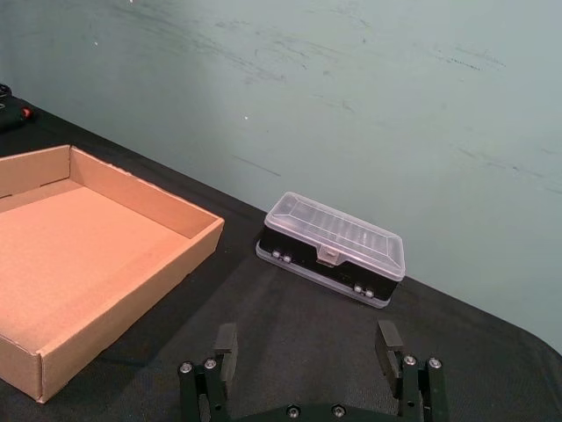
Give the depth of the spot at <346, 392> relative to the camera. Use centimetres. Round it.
26 cm.
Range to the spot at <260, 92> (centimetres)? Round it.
70 cm.
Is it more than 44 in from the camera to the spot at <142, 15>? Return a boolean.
False
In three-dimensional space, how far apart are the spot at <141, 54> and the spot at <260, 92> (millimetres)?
292 mm.
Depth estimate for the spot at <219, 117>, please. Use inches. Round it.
29 in.
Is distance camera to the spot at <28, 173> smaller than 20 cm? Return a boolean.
False
